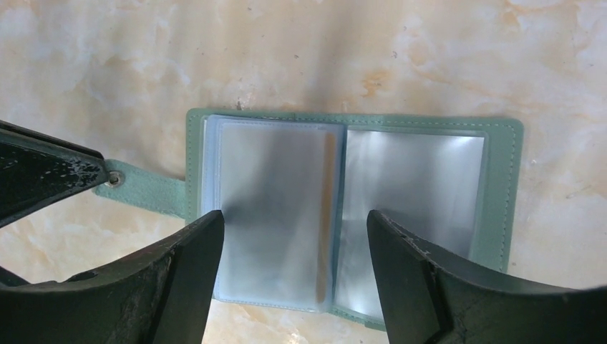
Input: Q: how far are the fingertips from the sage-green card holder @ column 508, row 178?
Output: About 9.8 cm.
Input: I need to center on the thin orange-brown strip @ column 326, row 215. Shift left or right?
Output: For the thin orange-brown strip @ column 326, row 215, it's right.
